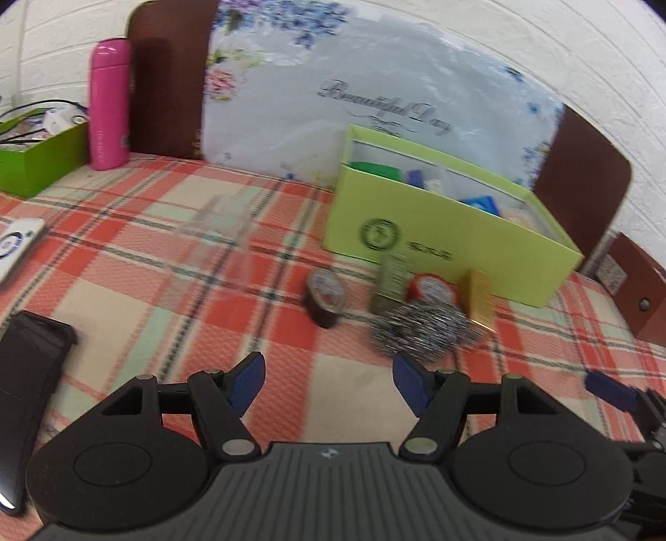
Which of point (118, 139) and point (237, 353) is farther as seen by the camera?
point (118, 139)

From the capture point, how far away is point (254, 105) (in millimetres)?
350

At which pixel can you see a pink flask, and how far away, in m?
(109,104), 0.290 m

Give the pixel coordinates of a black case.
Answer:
[25, 387]

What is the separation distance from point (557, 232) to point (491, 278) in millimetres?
123

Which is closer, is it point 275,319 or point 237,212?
point 275,319

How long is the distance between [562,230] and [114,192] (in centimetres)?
53.7

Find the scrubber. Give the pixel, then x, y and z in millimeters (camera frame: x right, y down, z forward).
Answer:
(421, 329), at (63, 33, 204)

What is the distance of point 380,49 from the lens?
0.954 feet

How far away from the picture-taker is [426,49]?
0.283m

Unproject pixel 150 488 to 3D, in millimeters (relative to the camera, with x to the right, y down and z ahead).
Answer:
(-34, 39, 42)

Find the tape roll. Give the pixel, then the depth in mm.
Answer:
(327, 298), 225 mm

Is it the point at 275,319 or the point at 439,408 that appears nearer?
the point at 439,408

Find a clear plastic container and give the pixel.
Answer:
(221, 233)

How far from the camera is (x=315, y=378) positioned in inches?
7.71

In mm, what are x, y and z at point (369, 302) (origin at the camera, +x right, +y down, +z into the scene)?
(34, 17, 257)

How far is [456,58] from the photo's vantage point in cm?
28.4

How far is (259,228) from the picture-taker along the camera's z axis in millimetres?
295

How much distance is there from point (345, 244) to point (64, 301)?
0.253 meters

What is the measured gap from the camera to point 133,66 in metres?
0.310

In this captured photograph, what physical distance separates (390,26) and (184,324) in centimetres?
38.5

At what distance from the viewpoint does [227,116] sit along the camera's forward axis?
0.359m
